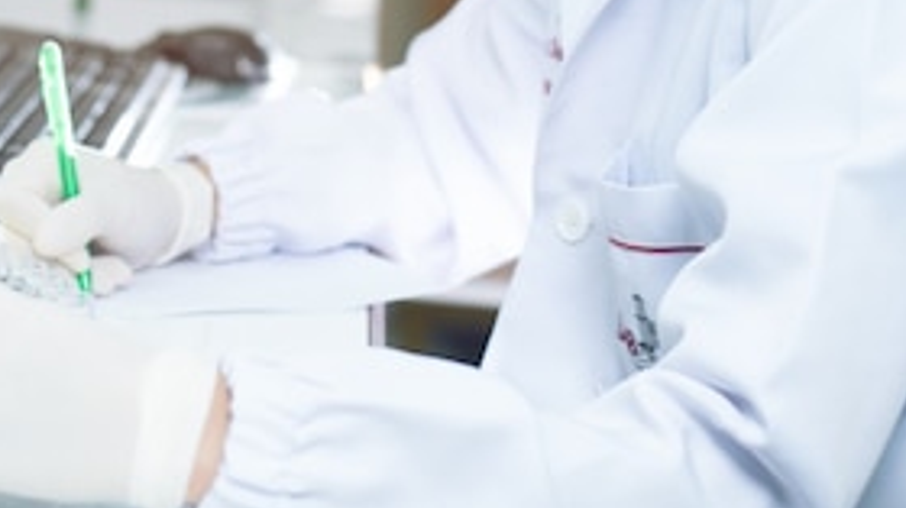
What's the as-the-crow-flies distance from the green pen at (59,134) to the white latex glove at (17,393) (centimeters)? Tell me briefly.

It's about 29 centimeters.

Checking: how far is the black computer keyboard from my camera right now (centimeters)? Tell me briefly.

188 centimeters, roughly.

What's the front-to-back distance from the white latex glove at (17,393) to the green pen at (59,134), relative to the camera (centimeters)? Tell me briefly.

My estimate is 28 centimeters.

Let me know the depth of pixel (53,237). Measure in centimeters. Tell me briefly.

Looks like 157 centimeters.

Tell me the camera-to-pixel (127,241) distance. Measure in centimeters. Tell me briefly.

Approximately 162 centimeters.

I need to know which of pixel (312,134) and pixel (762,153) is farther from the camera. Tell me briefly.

Pixel (312,134).

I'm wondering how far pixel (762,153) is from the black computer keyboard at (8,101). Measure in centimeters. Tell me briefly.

approx 67 centimeters

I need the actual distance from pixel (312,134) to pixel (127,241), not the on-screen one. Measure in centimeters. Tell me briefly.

About 17 centimeters apart.

